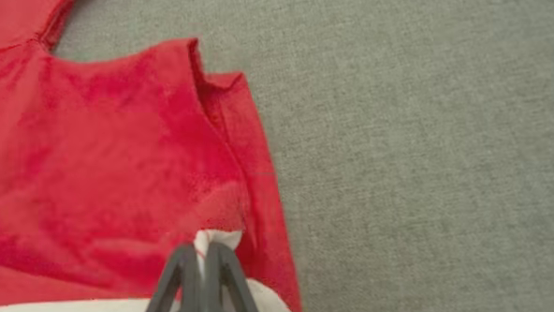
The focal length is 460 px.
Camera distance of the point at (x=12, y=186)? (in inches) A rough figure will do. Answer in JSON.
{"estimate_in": 6}
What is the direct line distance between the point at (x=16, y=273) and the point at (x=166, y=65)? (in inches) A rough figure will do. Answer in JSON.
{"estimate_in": 4}
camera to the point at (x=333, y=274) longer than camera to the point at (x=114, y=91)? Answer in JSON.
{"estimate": false}
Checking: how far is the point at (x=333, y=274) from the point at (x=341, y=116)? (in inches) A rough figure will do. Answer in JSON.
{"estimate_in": 2}
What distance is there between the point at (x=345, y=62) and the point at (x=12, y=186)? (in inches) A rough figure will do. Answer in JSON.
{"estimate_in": 5}
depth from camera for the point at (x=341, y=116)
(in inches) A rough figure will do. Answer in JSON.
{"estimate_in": 6}
